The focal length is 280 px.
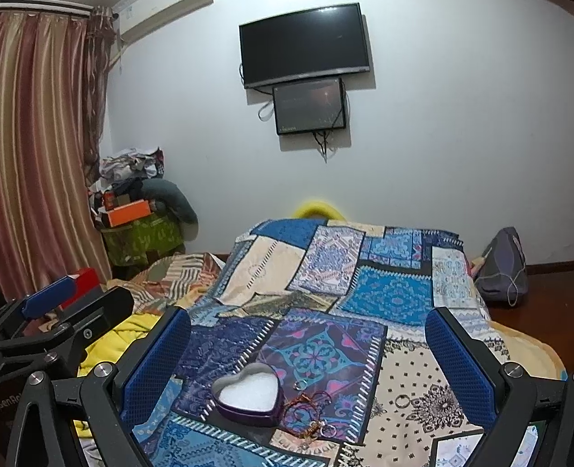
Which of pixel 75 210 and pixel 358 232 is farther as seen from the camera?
pixel 75 210

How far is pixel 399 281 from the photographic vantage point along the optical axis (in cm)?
73.1

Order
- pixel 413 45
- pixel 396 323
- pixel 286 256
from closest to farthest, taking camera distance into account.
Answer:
pixel 396 323
pixel 286 256
pixel 413 45

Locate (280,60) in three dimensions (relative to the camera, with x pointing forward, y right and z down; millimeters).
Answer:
(1370, -52, -980)

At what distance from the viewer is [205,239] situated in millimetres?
1994

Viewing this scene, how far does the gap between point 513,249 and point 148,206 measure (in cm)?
219.2

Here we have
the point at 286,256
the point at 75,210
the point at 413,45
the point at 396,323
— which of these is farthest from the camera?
the point at 75,210

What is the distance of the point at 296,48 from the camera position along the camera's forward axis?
1321 mm

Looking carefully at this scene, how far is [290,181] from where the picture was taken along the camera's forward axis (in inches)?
65.64

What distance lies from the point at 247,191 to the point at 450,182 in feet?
4.078

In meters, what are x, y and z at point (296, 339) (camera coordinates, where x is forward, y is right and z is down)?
(0.462, 0.014, 0.183)

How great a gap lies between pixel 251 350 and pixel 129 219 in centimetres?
145.6

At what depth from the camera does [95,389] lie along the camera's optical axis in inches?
2.32

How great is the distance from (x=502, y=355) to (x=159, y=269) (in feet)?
4.511

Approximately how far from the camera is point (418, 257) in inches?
30.98

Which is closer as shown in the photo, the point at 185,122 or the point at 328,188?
the point at 328,188

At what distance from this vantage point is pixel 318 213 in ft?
5.491

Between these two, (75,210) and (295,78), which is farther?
(75,210)

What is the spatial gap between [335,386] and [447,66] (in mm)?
1618

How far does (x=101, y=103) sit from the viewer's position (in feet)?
5.869

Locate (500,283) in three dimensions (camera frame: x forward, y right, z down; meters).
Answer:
(1.129, 1.109, 0.266)

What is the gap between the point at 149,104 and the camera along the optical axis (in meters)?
1.781

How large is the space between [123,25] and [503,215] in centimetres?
308.3
